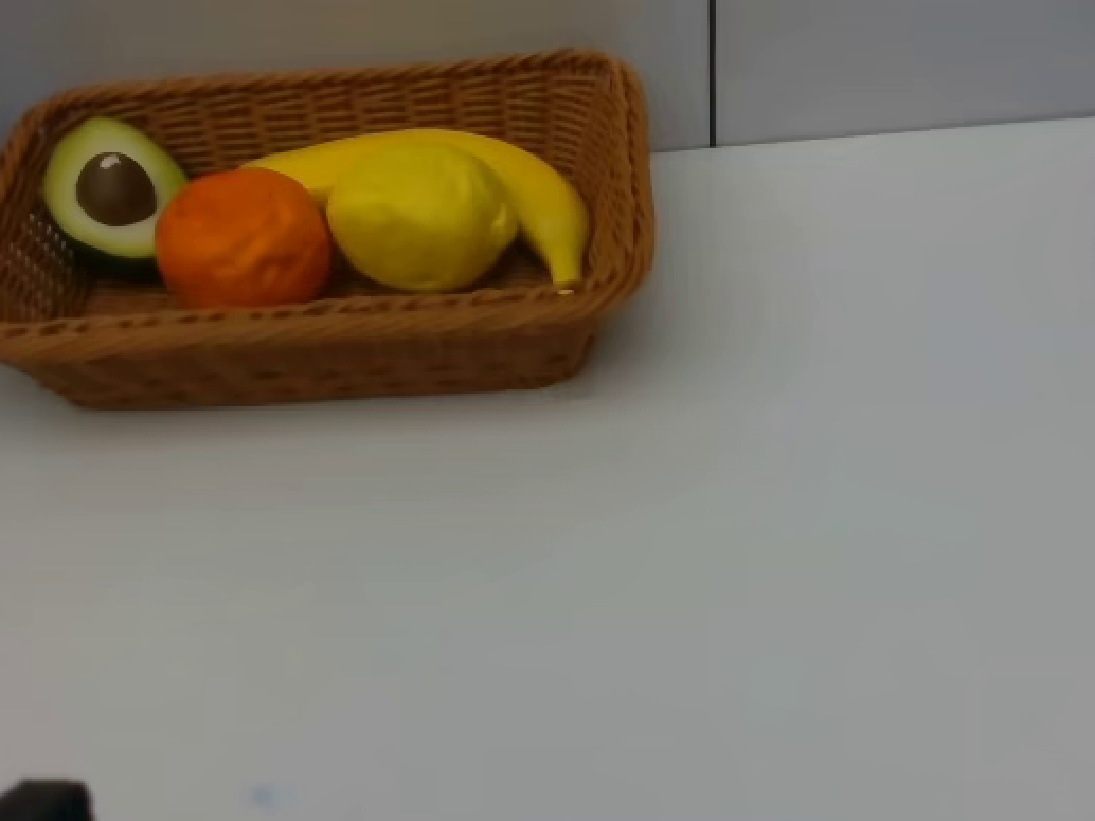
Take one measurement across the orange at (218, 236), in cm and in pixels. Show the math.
Real span ≈ 7.3 cm
Edge pixels: (155, 236), (329, 236)
Apparent span = 329 - 155 = 174 px
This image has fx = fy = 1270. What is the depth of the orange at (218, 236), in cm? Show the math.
Distance = focal length * real span / apparent span = 1270 * 7.3 / 174 = 53.3 cm
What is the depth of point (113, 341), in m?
0.497
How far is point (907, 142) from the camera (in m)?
0.661
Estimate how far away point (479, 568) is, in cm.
49.0
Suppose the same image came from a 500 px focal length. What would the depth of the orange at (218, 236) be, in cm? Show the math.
Distance = focal length * real span / apparent span = 500 * 7.3 / 174 = 21.0 cm
